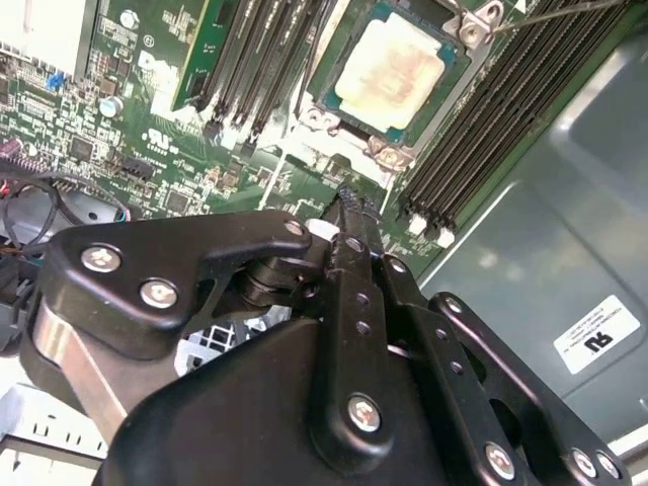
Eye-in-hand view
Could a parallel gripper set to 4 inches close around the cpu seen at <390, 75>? yes
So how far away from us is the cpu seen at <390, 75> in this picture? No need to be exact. about 19 centimetres
